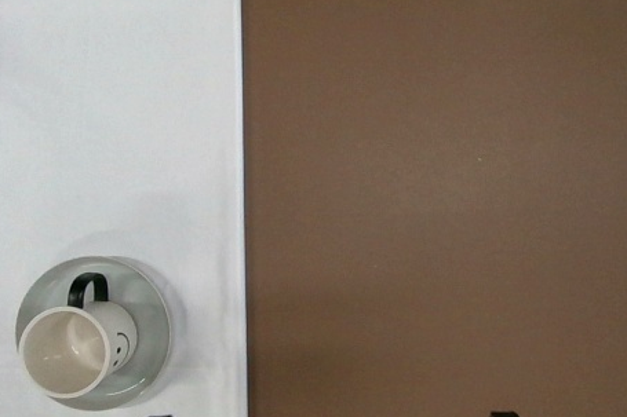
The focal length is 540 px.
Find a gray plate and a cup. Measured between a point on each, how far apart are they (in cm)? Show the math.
Gray plate: pixel (131, 289), depth: about 63.8 cm
Cup: pixel (79, 343), depth: about 63.7 cm
Difference across the image: about 9.1 cm
Depth difference = 63.8 - 63.7 = 0.1 cm
Distance = sqrt(difference across the image^2 + depth difference^2) = sqrt(9.1^2 + 0.1^2) = 9.1 cm
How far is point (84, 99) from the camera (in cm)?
64.2
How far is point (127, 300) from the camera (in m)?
0.639
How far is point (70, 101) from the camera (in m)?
0.642
